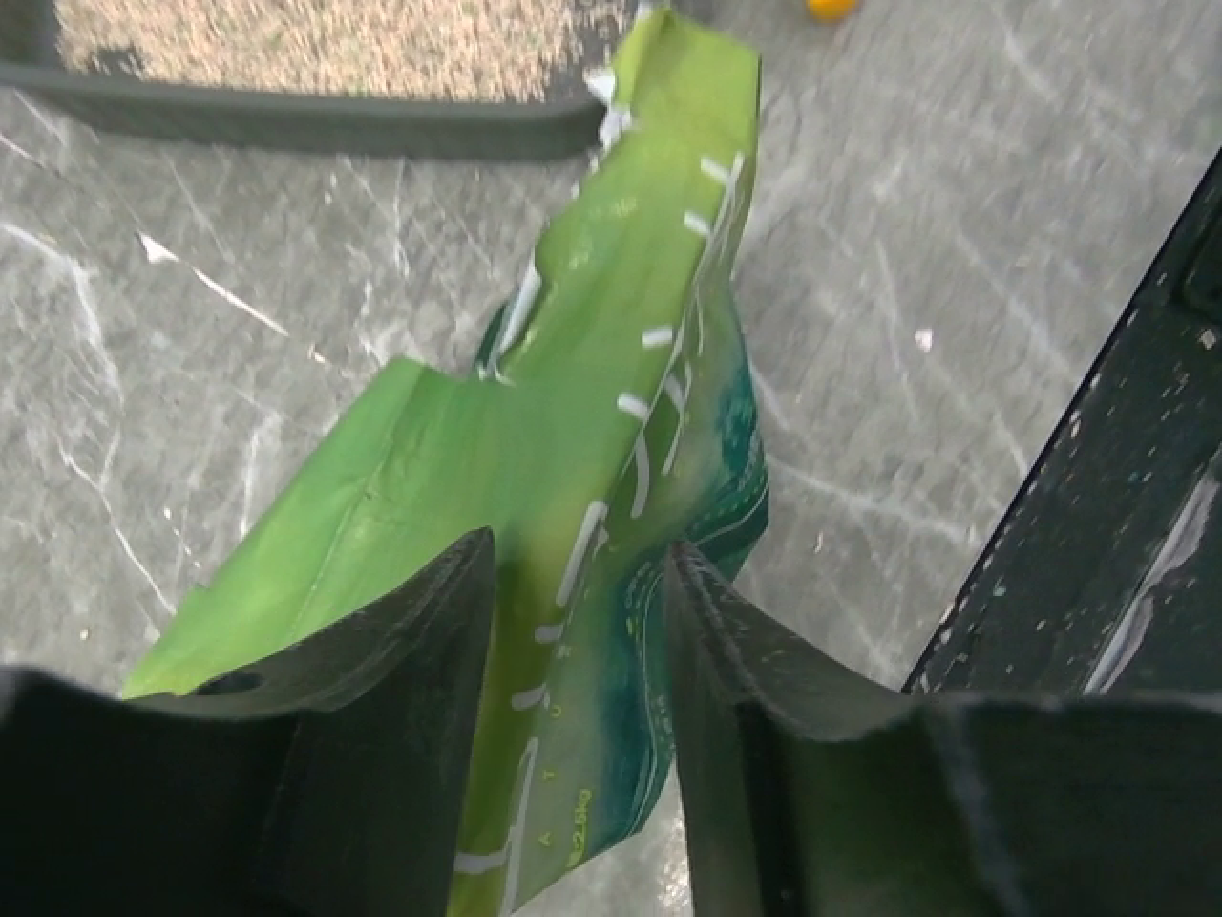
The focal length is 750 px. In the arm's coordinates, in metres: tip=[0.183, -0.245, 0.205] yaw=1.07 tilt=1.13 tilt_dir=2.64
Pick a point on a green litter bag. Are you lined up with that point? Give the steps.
Green litter bag: at (596, 438)
Where the gripper would land if it went straight down: (578, 552)
Gap right in the picture ≈ 0.003 m
Gap up in the picture ≈ 0.023 m
Picture right, in the arm's axes = (cos(yaw), sin(yaw)) = (cos(1.07), sin(1.07)) = (0.480, 0.877)
Picture up, in the arm's axes = (-sin(yaw), cos(yaw)) = (-0.877, 0.480)
Move = gap right * picture right + gap up * picture up = 0.003 * (0.480, 0.877) + 0.023 * (-0.877, 0.480) = (-0.019, 0.014) m
Goal = tip + move = (0.183, -0.245) + (-0.019, 0.014) = (0.164, -0.231) m
Distance to move = sqrt((-0.019)^2 + 0.014^2) = 0.024 m
Lined up (within 0.02 m)? 0.024 >= 0.02, so no
